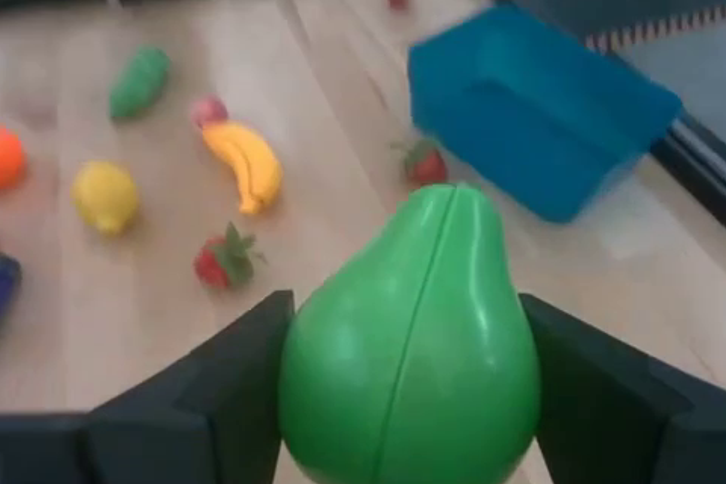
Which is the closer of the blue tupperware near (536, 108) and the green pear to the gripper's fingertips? The green pear.
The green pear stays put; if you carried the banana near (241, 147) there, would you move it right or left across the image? Right.
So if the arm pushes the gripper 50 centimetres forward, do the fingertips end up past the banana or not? Yes.
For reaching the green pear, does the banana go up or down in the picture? Down.
